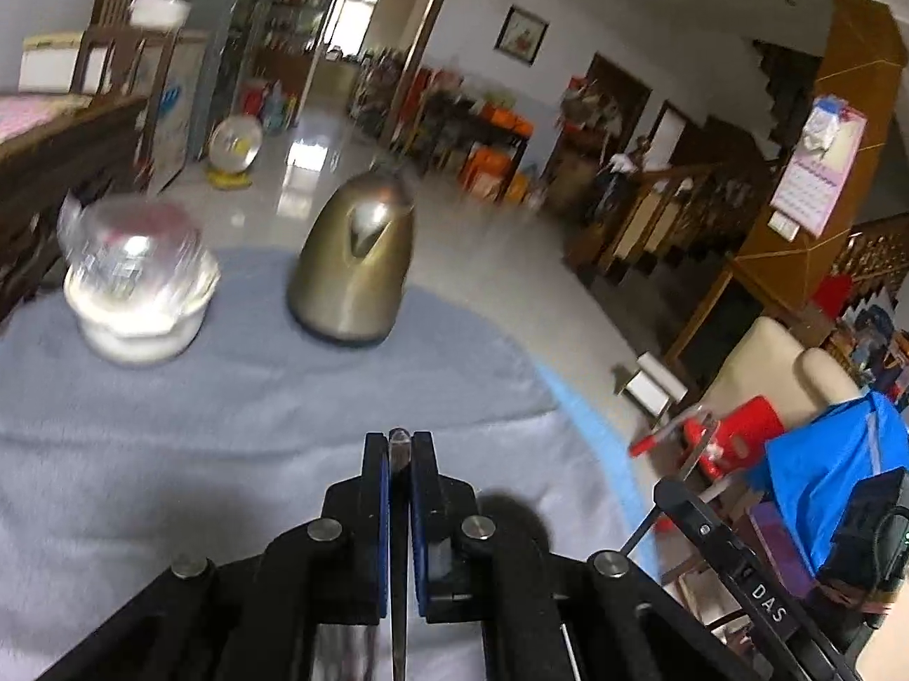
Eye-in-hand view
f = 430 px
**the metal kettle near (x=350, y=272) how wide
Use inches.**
That'd be about 5.2 in.

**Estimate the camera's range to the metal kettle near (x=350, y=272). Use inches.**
19.7 in or so.

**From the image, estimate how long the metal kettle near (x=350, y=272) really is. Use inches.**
It's 8.5 in long.

